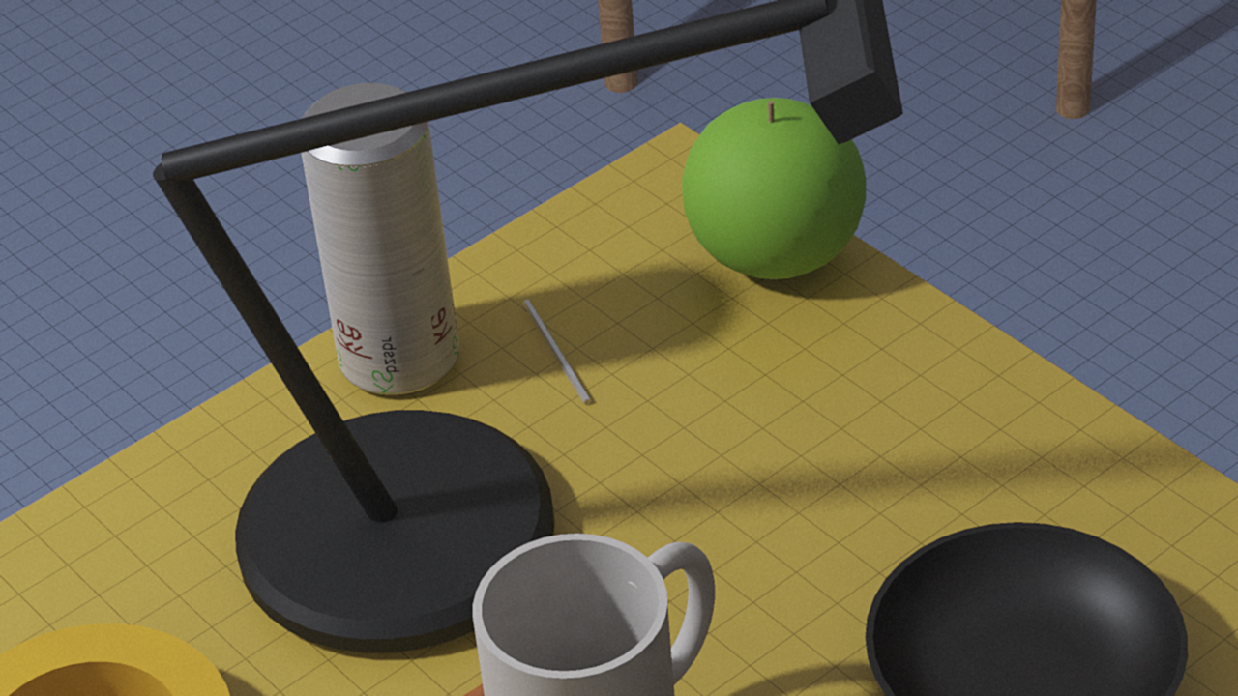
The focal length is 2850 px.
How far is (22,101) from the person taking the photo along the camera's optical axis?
8.069 feet

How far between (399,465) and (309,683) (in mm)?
107

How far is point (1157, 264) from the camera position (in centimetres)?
220.8

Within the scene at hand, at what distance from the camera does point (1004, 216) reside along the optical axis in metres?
2.262

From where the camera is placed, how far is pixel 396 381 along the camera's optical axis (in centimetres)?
121.8

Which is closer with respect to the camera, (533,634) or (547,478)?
(533,634)

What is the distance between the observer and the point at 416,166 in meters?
1.153

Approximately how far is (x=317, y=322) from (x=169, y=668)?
114.3cm

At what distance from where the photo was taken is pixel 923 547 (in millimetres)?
1110

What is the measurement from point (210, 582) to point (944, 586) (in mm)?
295

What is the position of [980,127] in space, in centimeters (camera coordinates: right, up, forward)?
(29.7, 18.2, 234.8)

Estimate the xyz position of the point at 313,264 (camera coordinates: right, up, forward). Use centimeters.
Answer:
(-24.3, 6.7, 227.3)

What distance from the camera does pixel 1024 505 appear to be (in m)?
1.156

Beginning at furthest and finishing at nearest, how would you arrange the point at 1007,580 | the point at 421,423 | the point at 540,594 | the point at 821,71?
the point at 421,423 > the point at 1007,580 > the point at 540,594 > the point at 821,71

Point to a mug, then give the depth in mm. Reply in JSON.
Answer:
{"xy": [589, 619], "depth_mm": 1048}

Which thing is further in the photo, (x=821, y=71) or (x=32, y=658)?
(x=32, y=658)

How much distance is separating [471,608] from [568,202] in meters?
0.268

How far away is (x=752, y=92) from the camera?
7.884 ft
